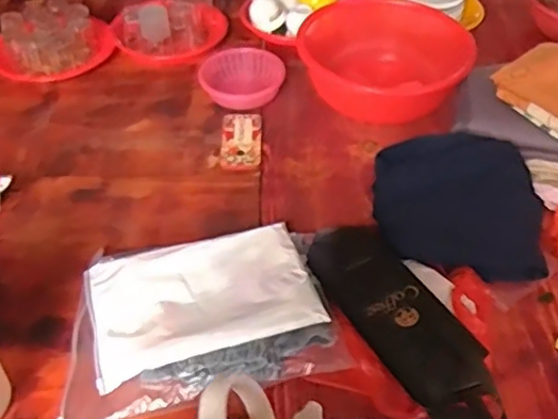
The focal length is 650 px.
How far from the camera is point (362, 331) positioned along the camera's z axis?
34.67 inches

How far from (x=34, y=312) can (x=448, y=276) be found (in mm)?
611

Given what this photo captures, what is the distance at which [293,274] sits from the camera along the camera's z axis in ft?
3.094

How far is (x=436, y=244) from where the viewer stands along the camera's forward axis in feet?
3.290

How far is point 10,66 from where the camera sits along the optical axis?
4.667 ft

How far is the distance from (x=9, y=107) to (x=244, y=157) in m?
0.543

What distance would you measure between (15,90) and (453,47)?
0.912 m

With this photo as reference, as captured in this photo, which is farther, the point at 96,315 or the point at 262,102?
the point at 262,102

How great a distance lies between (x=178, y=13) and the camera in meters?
1.507

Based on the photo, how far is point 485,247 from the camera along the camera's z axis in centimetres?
99.1

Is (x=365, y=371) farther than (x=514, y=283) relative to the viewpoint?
No

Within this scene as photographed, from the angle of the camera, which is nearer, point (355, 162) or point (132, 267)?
point (132, 267)

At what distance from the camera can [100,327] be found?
0.905 meters

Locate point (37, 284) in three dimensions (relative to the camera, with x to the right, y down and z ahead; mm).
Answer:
(-355, 112, 981)

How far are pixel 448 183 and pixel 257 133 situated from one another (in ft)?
1.349

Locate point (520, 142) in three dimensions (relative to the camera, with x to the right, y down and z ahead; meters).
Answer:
(0.406, -0.112, 1.066)

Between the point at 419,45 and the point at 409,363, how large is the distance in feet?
2.518

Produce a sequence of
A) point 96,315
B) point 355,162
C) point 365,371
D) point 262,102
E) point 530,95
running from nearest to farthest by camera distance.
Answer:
1. point 365,371
2. point 96,315
3. point 530,95
4. point 355,162
5. point 262,102

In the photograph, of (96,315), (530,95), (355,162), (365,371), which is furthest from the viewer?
(355,162)

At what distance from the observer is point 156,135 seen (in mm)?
1274

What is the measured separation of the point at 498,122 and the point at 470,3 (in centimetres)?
56.4

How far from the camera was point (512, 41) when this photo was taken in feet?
5.099

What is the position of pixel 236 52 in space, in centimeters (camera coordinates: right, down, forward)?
(-8.6, -33.2, 140.5)
